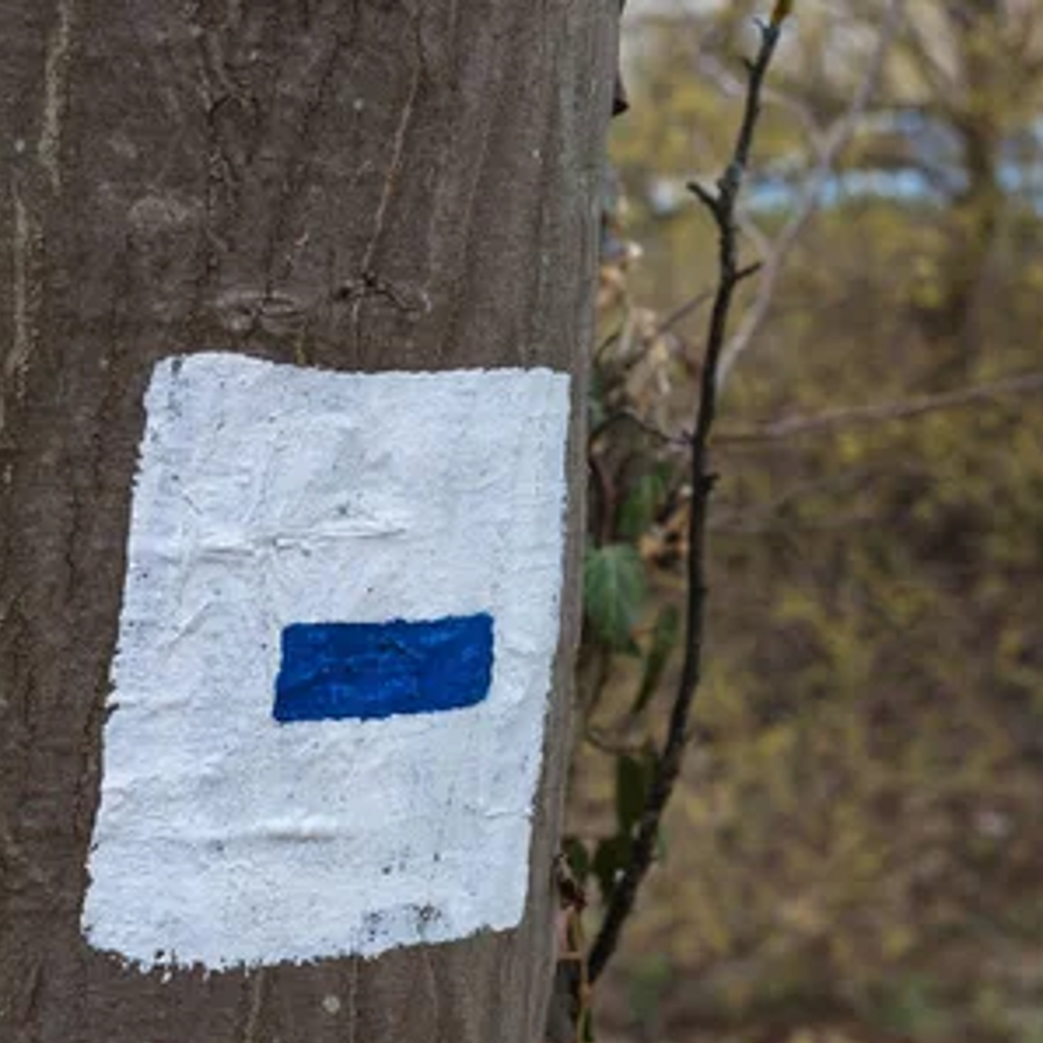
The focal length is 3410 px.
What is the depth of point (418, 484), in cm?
112.9
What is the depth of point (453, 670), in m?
1.15
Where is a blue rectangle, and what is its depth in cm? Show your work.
Pixel: (383, 670)
Edge pixels: (274, 680), (491, 656)
Size in the image = sqrt((491 - 274)^2 + (680 - 656)^2) = 218 px
Real size: about 7.2 cm
Depth = focal length * real size / size in the image = 3410 * 7.2 / 218 = 112.6 cm
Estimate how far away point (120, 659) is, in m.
1.09
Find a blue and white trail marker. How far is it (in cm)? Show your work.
Pixel: (330, 663)
Edge pixels: (253, 964), (400, 376)
Size in the image = sqrt((400 - 253)^2 + (964 - 376)^2) = 606 px
Real size: about 19.9 cm
Depth = focal length * real size / size in the image = 3410 * 19.9 / 606 = 112.0 cm
